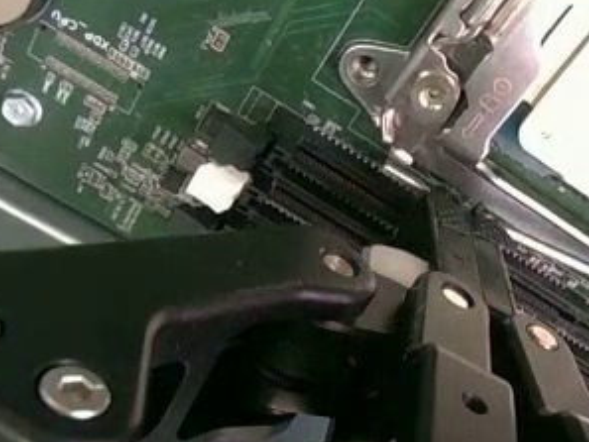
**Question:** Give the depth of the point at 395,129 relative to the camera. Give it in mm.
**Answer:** Maybe 149 mm.

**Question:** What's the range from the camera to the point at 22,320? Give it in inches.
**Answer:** Approximately 3.1 in.

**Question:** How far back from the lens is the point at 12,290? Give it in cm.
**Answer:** Approximately 8.2 cm.

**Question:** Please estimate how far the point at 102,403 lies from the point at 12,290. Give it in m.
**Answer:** Just about 0.017 m.

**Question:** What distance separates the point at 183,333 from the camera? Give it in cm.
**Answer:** 8.9 cm or so.

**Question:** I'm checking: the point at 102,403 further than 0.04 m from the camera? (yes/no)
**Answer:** yes

